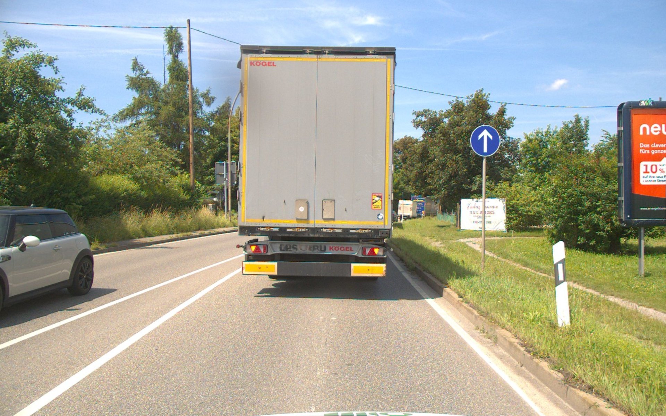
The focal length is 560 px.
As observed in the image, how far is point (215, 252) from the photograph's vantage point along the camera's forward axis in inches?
704

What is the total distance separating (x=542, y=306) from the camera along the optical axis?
23.7 ft

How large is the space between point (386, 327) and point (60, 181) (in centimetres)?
1572

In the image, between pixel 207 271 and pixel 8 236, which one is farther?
pixel 207 271

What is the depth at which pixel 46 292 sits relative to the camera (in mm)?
8186

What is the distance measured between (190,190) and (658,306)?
93.5 ft

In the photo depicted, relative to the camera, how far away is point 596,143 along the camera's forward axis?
18.7 meters

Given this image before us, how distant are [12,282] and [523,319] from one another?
6531 mm

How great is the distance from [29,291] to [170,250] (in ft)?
35.0

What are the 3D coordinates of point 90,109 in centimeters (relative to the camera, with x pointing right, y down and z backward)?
(-800, -292, -1808)

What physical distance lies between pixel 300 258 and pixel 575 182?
1259cm

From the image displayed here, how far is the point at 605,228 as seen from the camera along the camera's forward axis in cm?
1860

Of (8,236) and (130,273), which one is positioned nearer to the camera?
(8,236)

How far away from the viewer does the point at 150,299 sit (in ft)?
29.4

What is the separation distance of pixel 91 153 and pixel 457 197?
24732mm

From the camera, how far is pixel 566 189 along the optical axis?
64.8 feet

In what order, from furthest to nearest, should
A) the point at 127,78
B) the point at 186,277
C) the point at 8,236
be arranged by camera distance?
the point at 127,78 → the point at 186,277 → the point at 8,236

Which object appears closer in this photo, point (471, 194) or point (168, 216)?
point (168, 216)

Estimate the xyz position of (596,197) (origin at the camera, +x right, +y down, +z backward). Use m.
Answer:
(8.69, -0.24, -18.86)

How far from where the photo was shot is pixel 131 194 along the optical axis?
24424 mm

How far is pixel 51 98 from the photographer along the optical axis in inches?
701

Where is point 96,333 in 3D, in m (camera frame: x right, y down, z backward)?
(-2.91, 1.48, -6.75)

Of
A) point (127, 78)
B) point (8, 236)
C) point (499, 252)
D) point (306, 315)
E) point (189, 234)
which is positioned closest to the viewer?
point (306, 315)
